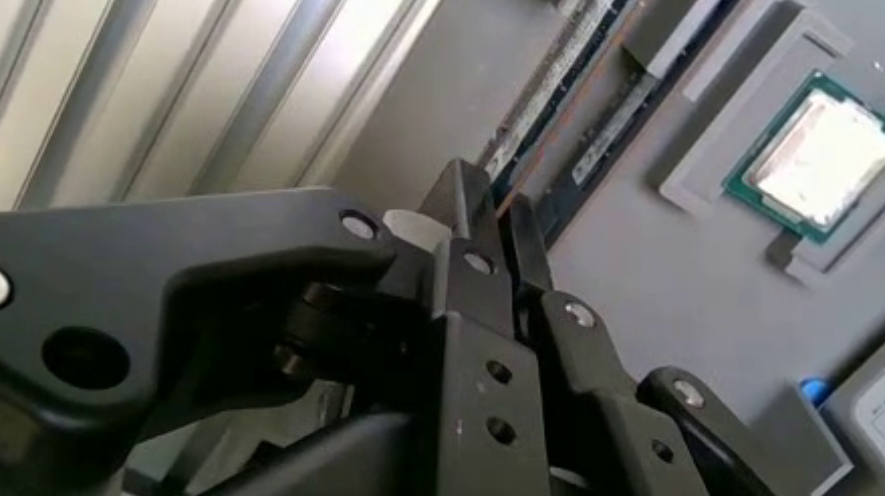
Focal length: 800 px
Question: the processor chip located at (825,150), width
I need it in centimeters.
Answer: I'd say 3.6 cm.

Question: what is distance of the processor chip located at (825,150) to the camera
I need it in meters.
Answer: 0.208 m.

